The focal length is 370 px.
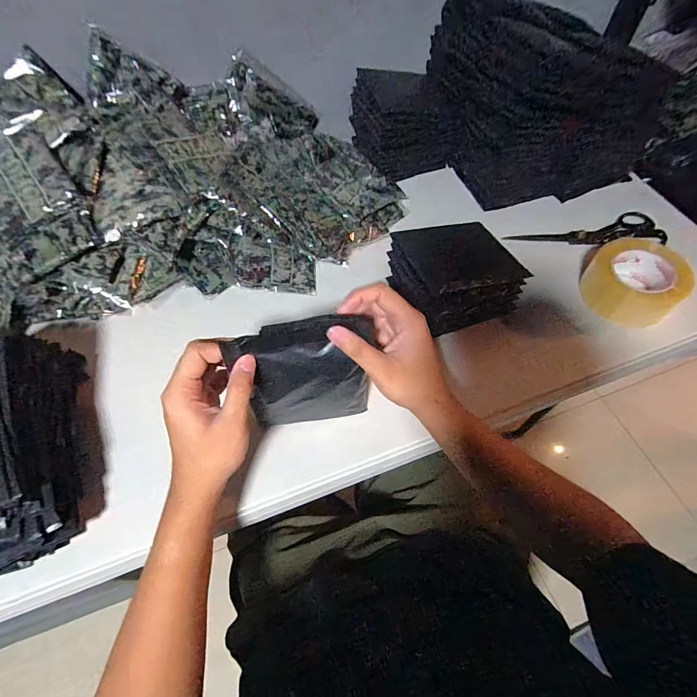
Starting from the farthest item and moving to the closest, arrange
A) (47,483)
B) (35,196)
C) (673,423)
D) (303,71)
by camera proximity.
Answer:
(673,423) → (303,71) → (35,196) → (47,483)

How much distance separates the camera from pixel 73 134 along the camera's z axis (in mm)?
524

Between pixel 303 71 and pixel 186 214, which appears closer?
pixel 186 214

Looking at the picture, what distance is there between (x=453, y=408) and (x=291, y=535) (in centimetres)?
31.9

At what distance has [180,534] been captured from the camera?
0.297 metres

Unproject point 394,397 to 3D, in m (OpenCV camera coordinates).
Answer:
(0.044, 0.048, 0.345)

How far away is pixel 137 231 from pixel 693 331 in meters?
0.918

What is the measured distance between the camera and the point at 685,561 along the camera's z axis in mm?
1062

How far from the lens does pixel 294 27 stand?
605 mm

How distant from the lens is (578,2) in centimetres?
72.6

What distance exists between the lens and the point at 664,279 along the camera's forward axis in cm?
52.4

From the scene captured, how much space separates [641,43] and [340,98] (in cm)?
64.4

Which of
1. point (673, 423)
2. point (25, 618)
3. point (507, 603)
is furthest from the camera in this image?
point (673, 423)

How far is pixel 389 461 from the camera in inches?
17.17

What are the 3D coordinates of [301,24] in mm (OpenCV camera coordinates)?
(-70, -494, 608)

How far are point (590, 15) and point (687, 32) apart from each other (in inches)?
6.88

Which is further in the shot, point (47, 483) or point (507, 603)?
point (507, 603)

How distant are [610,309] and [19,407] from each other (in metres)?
0.734

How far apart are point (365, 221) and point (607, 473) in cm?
122.2

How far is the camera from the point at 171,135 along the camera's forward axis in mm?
545

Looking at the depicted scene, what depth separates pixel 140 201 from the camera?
1.692 feet

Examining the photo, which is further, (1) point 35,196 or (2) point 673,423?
(2) point 673,423

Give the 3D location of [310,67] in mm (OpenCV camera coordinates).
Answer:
(-60, -459, 647)
